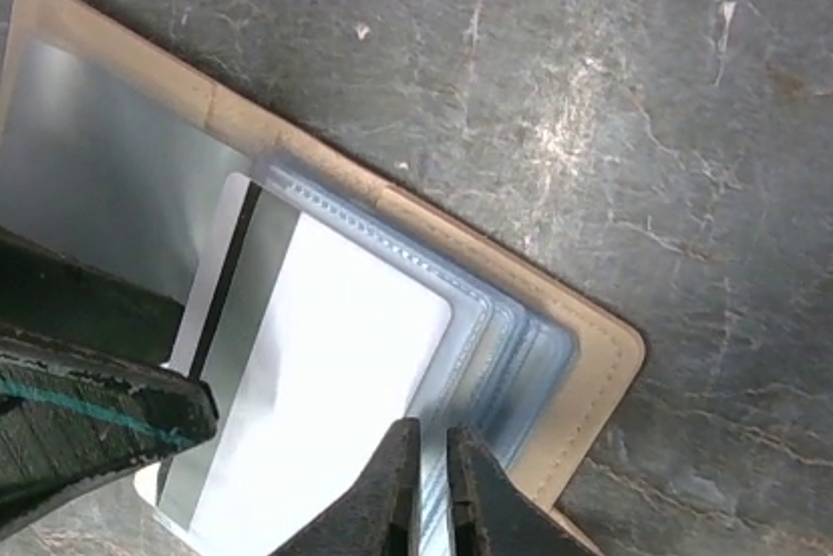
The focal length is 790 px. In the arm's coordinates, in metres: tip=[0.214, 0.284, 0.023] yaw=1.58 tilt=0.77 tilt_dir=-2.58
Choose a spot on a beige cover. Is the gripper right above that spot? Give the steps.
Beige cover: pixel (51, 17)
Spot straight below the gripper: (463, 418)
Error right in the picture ≈ -0.103 m
Error up in the picture ≈ 0.084 m
Picture right, in the arm's axes = (cos(yaw), sin(yaw)) = (cos(1.58), sin(1.58)) = (-0.009, 1.000)
Picture up, in the arm's axes = (-sin(yaw), cos(yaw)) = (-1.000, -0.009)
Move = error right * picture right + error up * picture up = -0.103 * (-0.009, 1.000) + 0.084 * (-1.000, -0.009) = (-0.083, -0.104) m
Goal = tip + move = (0.214, 0.284) + (-0.083, -0.104) = (0.131, 0.180) m
Length of the move = sqrt((-0.083)^2 + (-0.104)^2) = 0.133 m
Lined up (within 0.02 m)? 0.133 >= 0.02, so no
